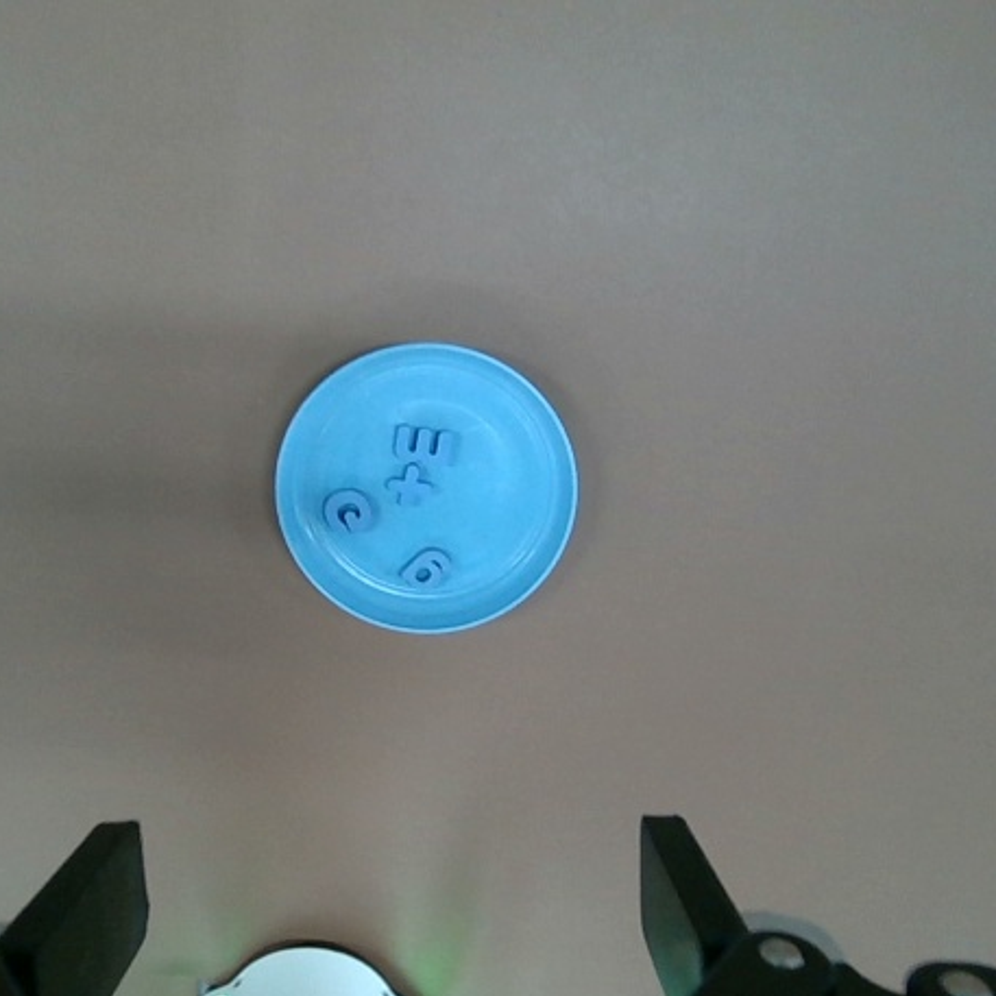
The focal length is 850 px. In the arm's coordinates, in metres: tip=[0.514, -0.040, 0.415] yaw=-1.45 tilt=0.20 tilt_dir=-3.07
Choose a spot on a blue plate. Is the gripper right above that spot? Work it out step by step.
Blue plate: at (426, 458)
Going straight down, the gripper lands at: (429, 425)
Offset right in the image ~ -0.003 m
Offset up in the image ~ -0.022 m
Image right, in the arm's axes = (cos(yaw), sin(yaw)) = (cos(-1.45), sin(-1.45)) = (0.121, -0.993)
Image up, in the arm's axes = (-sin(yaw), cos(yaw)) = (0.993, 0.121)
Move = offset right * image right + offset up * image up = -0.003 * (0.121, -0.993) + (-0.022) * (0.993, 0.121) = (-0.022, 0.000) m
Goal = tip + move = (0.514, -0.040) + (-0.022, 0.000) = (0.492, -0.040) m
Length of the move = sqrt((-0.022)**2 + 0.000**2) = 0.022 m
Lined up (within 0.02 m)? 0.022 >= 0.02, so no
